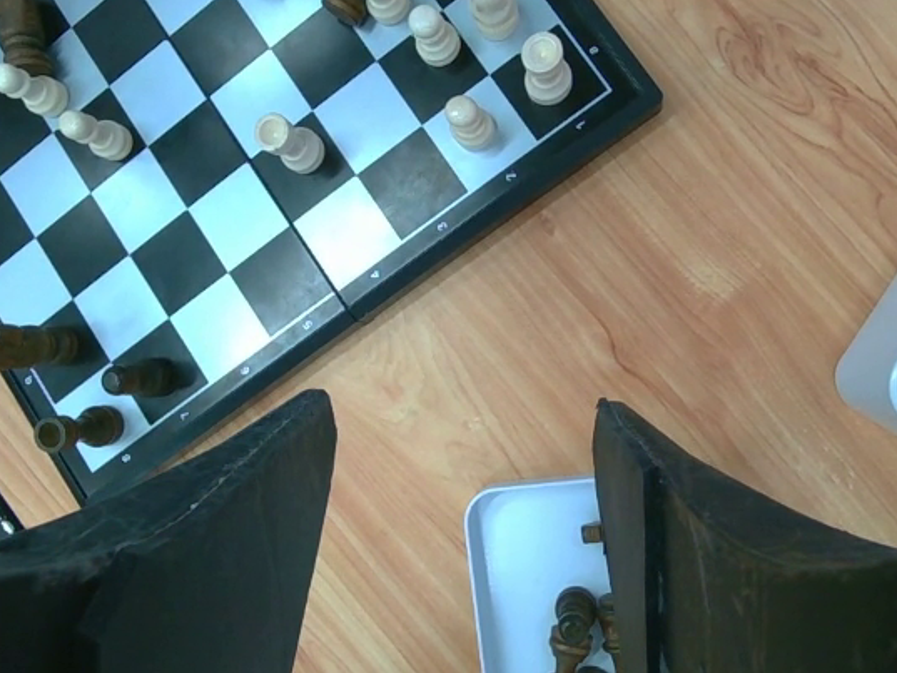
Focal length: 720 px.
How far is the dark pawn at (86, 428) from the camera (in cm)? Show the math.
Actual size: about 3.2 cm
Edges: (35, 436), (122, 423)
Apparent size = sqrt((122 - 35)^2 + (436 - 423)^2) = 88 px
Distance from the camera = focal length * actual size / apparent size = 720 * 3.2 / 88 = 26.2 cm
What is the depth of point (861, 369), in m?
0.239
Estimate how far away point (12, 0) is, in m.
0.287
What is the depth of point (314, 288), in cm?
27.9
